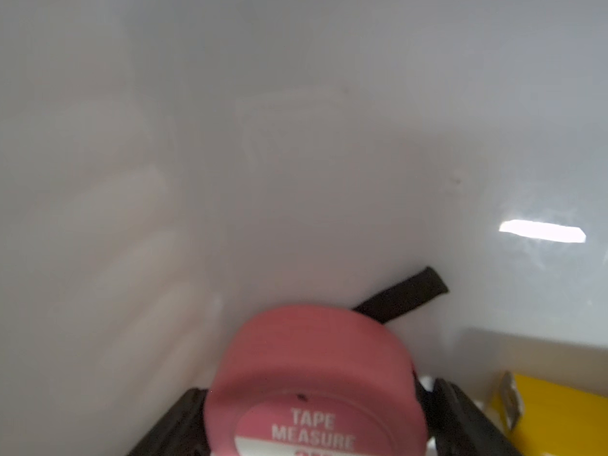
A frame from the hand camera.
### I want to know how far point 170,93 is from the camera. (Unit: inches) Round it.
3 in

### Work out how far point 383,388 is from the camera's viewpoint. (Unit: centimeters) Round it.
7 cm

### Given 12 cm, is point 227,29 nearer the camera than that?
Yes

